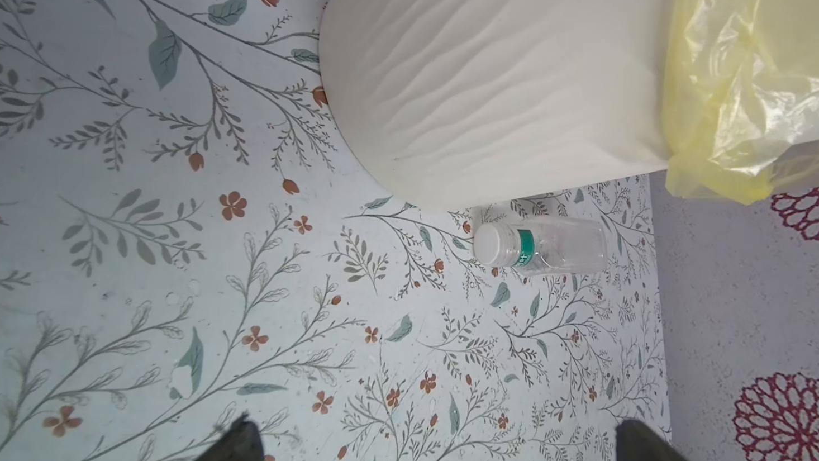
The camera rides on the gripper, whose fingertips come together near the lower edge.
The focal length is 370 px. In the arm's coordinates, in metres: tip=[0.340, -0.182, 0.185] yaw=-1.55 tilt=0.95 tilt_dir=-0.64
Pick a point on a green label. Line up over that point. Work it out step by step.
Green label: pixel (525, 234)
Where the gripper would land: (242, 375)
Error right in the picture ≈ 0.233 m
Error up in the picture ≈ 0.107 m
Picture right, in the arm's axes = (cos(yaw), sin(yaw)) = (cos(-1.55), sin(-1.55)) = (0.021, -1.000)
Picture up, in the arm's axes = (-sin(yaw), cos(yaw)) = (1.000, 0.021)
Move = error right × picture right + error up × picture up = 0.233 × (0.021, -1.000) + 0.107 × (1.000, 0.021) = (0.112, -0.231) m
Target = tip + move = (0.340, -0.182) + (0.112, -0.231) = (0.452, -0.413) m
Length of the move = √(0.112² + (-0.231)²) = 0.257 m
Lined up already (within 0.02 m)? 0.257 ≥ 0.02, so no
